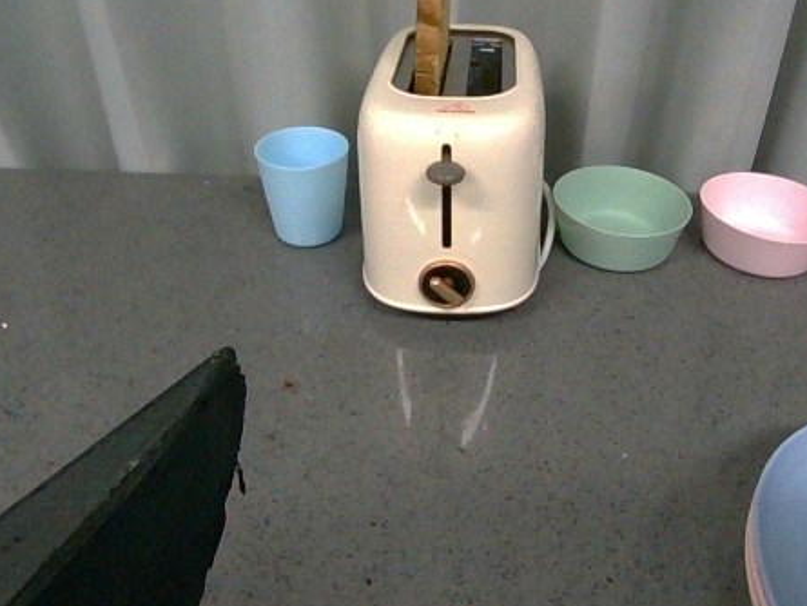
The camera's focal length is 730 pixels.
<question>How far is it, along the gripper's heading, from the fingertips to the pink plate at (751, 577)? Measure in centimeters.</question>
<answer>Estimated 13.0 centimeters.</answer>
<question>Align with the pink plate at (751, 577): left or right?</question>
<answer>Confirmed: right.</answer>
